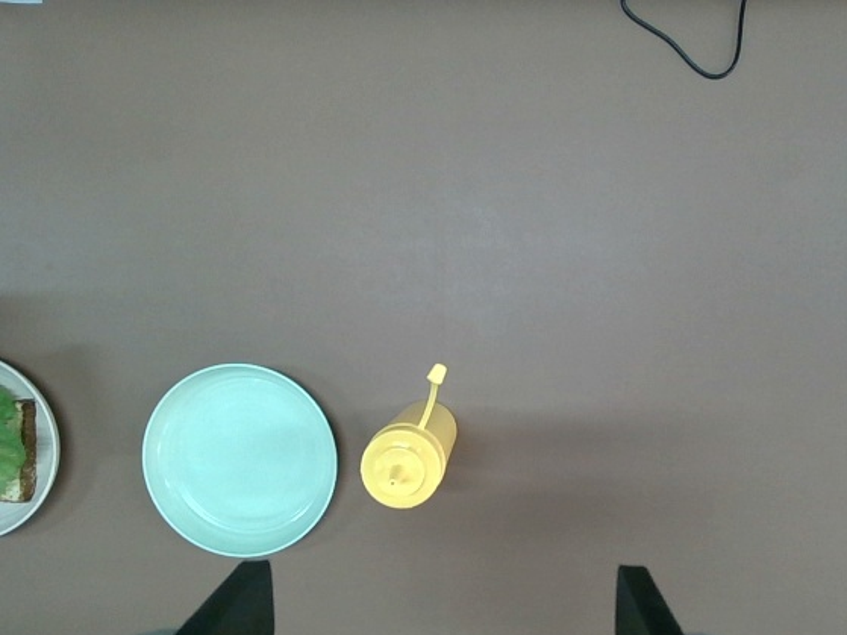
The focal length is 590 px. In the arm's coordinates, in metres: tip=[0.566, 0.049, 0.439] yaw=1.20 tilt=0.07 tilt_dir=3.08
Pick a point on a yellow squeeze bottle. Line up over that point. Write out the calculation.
Yellow squeeze bottle: at (405, 458)
Where the gripper would land: (483, 404)
Error right in the image ≈ -0.054 m
Error up in the image ≈ -0.020 m
Image right, in the arm's axes = (cos(yaw), sin(yaw)) = (cos(1.20), sin(1.20)) = (0.362, 0.932)
Image up, in the arm's axes = (-sin(yaw), cos(yaw)) = (-0.932, 0.362)
Move = error right * image right + error up * image up = -0.054 * (0.362, 0.932) + (-0.020) * (-0.932, 0.362) = (-0.001, -0.058) m
New position = tip + move = (0.566, 0.049) + (-0.001, -0.058) = (0.565, -0.009) m
Distance to move = sqrt((-0.001)^2 + (-0.058)^2) = 0.058 m
Already lined up (within 0.02 m)? 0.058 >= 0.02, so no
